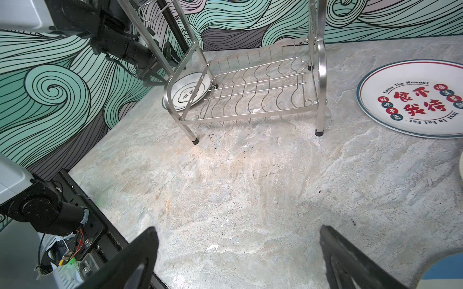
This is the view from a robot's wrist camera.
**Question:** What advance is still needed to bring the fingertips level with the cream plate near x=409, y=93? Roughly is fine.
**Answer:** 27 centimeters

**Question:** Do I correct left or right to get aligned with the cream plate near x=409, y=93?
**Answer:** Right

**Question:** To have my jaws aim straight at the cream plate near x=409, y=93, which way in my camera view: up or down?
**Answer:** Up

